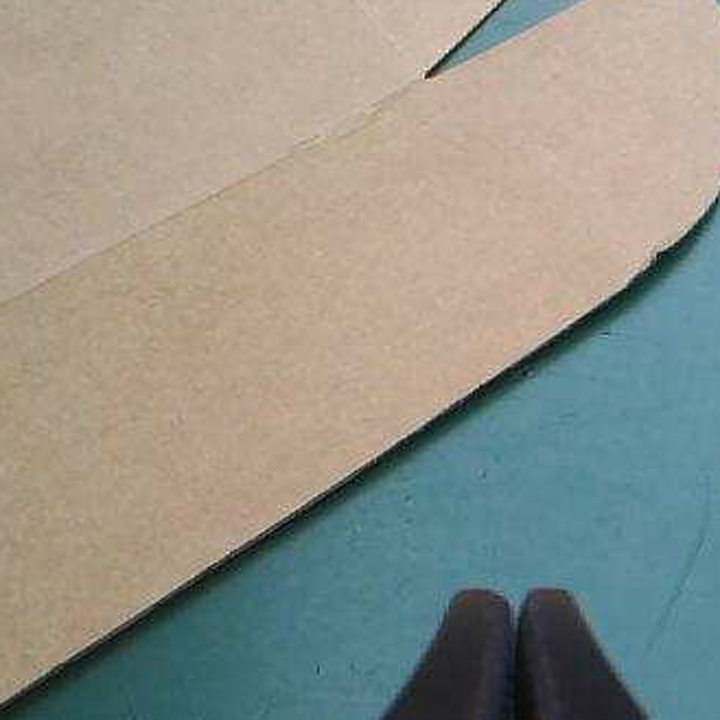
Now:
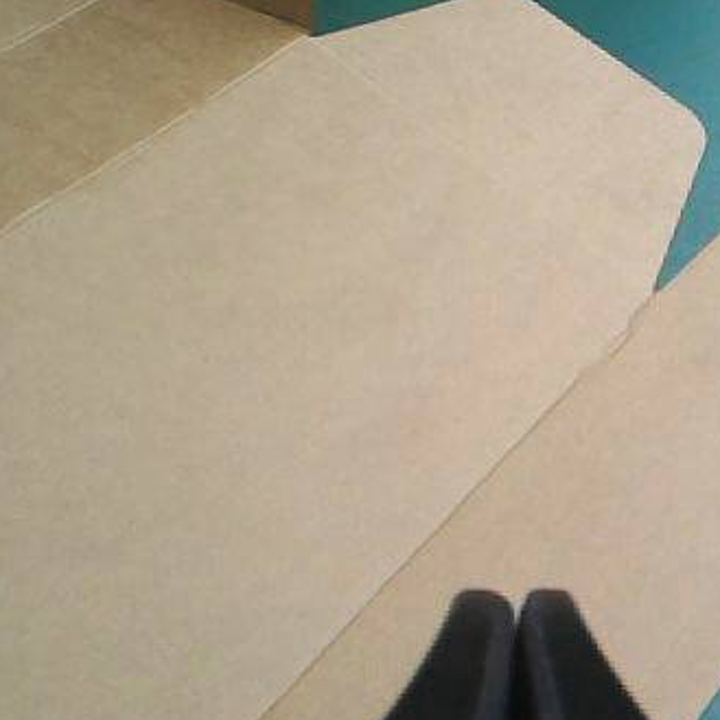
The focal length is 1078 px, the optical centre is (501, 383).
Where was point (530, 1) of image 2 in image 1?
out of view
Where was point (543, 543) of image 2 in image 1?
[279, 207]
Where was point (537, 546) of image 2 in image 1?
[272, 211]
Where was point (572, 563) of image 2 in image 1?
[316, 217]
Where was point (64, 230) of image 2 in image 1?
out of view
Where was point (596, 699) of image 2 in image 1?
on the gripper
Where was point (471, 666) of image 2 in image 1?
on the gripper
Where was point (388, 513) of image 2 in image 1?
[86, 224]
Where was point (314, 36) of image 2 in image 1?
out of view
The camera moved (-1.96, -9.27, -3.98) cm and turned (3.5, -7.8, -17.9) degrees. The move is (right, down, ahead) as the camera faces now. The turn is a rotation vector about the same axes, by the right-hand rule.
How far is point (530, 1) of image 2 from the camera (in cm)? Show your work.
In image 1: out of view, so can't triangulate
Depth ≈ 50.1 cm
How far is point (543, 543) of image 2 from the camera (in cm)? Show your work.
In image 1: (279, 207)
Lens distortion: small
Without the rotation = (279, 207) rotated by (-3.5, 7.8, 17.9) degrees = (481, 240)
Shift in y = 240 − 543 = -303 px
Pixels from centre = 240 − 383 = -143 px
Depth = (focal length × move down − pixels from centre × move ahead) / shift = (1078 × (-9.27) − (-143) × (-3.98)) / (-303) = (-9993.06 − 569.14) / (-303) = -10562.2 / (-303) = 34.9 cm
